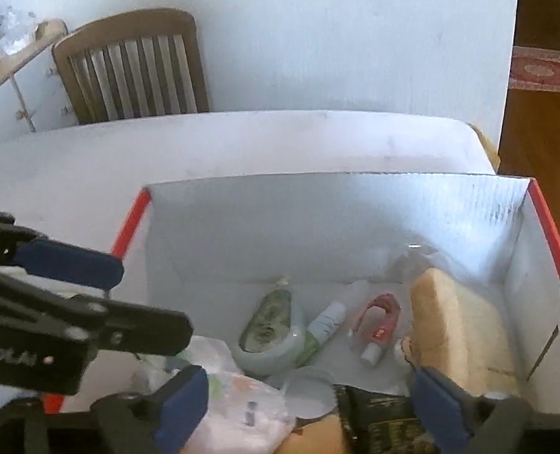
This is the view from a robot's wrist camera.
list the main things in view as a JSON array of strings ["open box", "wooden chair", "white table", "gripper", "tan block", "dark packet", "green and white tube", "red curved item", "clear plastic bag"]
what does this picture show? A gripper's view into an open white box with red edges holding assorted small items, with a wooden chair in the background.
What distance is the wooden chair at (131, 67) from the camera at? 46.6 inches
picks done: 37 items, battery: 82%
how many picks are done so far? 37 items
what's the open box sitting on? a white table
